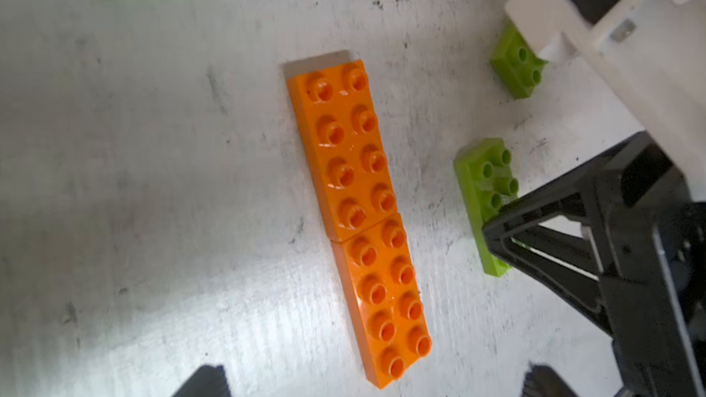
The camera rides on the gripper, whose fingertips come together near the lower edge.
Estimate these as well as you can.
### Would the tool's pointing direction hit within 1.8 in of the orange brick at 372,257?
yes

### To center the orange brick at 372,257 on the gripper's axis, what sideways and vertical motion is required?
left 0.1 cm and down 2.8 cm

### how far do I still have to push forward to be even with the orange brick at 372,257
approximately 7.4 cm

